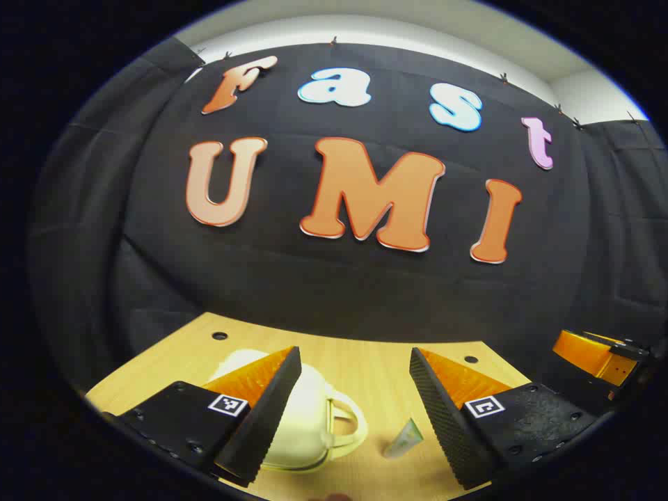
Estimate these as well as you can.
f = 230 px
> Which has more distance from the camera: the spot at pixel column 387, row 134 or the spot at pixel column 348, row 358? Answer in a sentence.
Given the spot at pixel column 348, row 358 and the spot at pixel column 387, row 134, the farther one from the lens is the spot at pixel column 348, row 358.
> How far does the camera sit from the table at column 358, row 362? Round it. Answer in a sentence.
In this image, the depth of the table at column 358, row 362 is roughly 58 cm.
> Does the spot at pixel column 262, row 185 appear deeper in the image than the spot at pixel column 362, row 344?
No
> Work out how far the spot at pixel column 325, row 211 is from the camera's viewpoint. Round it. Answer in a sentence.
The distance between the lens and the spot at pixel column 325, row 211 is 58 cm.
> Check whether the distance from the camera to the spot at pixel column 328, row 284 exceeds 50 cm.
Yes
